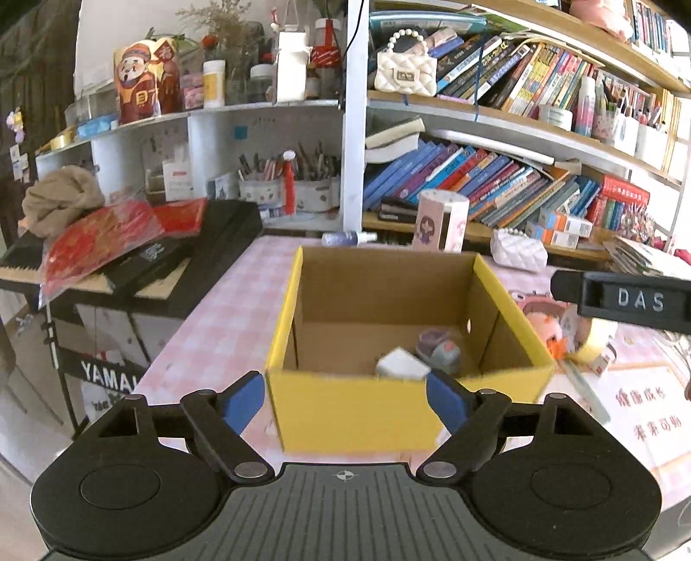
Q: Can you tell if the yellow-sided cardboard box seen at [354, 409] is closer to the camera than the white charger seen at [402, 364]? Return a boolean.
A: True
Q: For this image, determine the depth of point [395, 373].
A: 34.4 centimetres
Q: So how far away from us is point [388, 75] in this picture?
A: 51.7 centimetres
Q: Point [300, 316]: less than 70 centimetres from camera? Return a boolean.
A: True
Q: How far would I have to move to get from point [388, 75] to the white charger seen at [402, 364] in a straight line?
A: 53.7 centimetres
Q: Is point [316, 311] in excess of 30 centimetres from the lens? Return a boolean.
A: True
